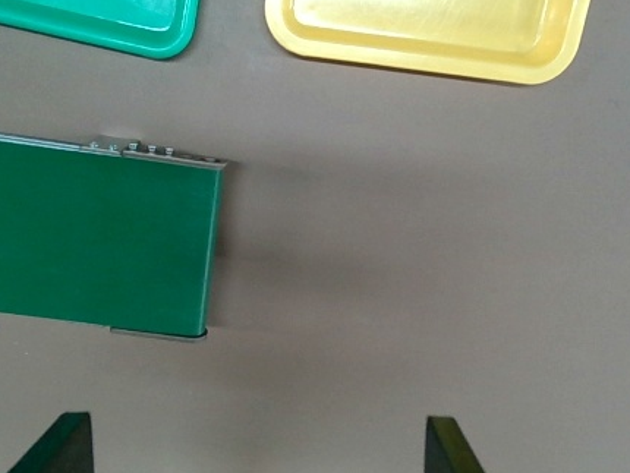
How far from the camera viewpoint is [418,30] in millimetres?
487

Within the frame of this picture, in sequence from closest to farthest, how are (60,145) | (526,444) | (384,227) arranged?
(60,145), (384,227), (526,444)

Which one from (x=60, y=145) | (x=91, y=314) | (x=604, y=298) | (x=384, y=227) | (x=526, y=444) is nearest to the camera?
(x=60, y=145)

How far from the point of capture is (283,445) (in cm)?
61.7

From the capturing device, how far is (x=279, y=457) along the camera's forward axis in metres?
0.621

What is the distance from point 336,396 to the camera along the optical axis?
1.967 feet

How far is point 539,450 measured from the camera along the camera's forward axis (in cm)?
63.5

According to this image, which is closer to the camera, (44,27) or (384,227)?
(44,27)

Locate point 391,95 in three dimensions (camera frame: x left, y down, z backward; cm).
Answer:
(-6.8, -12.6, -50.5)

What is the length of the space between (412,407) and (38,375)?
15.37 inches

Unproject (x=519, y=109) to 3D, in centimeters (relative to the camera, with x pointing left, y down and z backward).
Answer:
(-18.5, -11.6, -51.5)

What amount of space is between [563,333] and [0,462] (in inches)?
24.17

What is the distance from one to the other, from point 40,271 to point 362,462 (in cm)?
39.1

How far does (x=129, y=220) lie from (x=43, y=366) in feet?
0.738

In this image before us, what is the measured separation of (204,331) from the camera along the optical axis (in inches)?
19.84

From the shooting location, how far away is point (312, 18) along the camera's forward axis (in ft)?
1.573

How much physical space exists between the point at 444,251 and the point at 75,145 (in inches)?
13.62

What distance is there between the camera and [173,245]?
0.468 m

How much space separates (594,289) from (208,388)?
0.405 meters

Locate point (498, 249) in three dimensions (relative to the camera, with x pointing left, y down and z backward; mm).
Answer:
(-179, 13, -557)

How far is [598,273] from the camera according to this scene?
57.0 cm

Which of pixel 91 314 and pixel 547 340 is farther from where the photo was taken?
pixel 547 340

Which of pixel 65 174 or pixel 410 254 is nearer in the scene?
pixel 65 174
